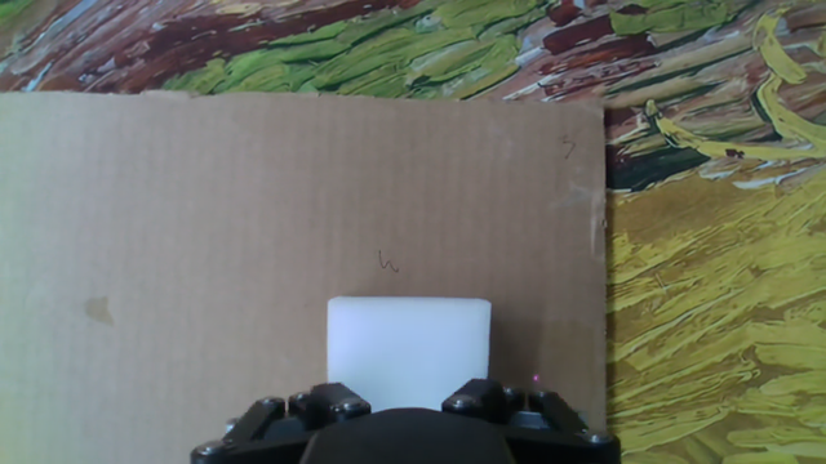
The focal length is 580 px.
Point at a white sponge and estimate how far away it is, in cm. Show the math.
Pixel: (408, 343)
Endpoints: (328, 353), (488, 353)
Size in pixels = 488 - 328 = 160 px
Physical size ≈ 6.7 cm
Depth = focal length * physical size / size in pixels = 580 * 6.7 / 160 = 24.3 cm
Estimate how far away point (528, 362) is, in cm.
27.5
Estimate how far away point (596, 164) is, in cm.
28.2
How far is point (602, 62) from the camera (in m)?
0.289
